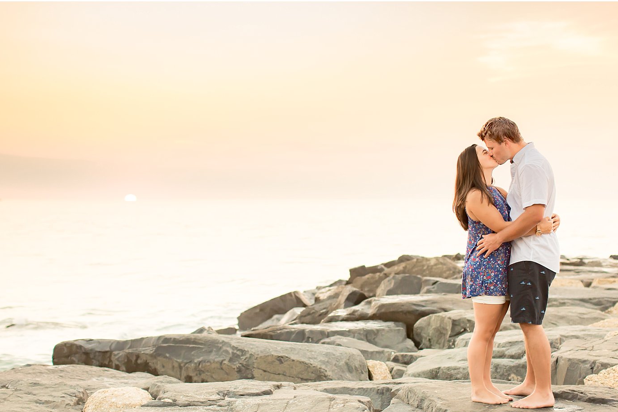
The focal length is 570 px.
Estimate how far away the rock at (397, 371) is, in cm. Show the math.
Opposite edges: (386, 365), (406, 365)
True size ~ 23.3 cm
Apparent size = 406 - 386 = 20 px
Distance = focal length * true size / apparent size = 570 * 23.3 / 20 = 664.0 cm
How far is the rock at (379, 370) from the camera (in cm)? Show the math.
Opposite edges: (366, 360), (391, 379)
True size ~ 35.5 cm
Apparent size = sqrt((391 - 366)**2 + (379 - 360)**2) = 31 px
Distance = focal length * true size / apparent size = 570 * 35.5 / 31 = 652.7 cm
